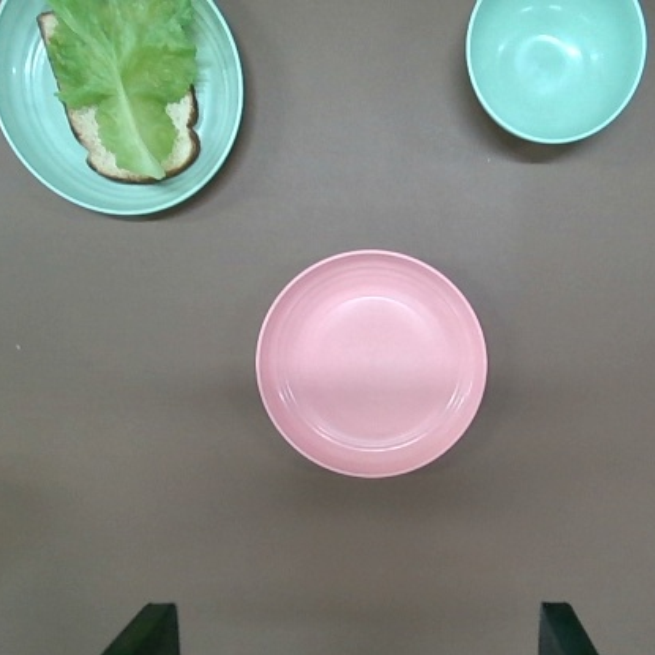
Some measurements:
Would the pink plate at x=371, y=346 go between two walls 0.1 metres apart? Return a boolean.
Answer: false
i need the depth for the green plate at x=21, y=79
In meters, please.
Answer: 0.492 metres
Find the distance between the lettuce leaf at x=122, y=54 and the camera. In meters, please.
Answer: 0.468 metres
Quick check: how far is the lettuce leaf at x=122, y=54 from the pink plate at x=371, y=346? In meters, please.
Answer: 0.301 metres
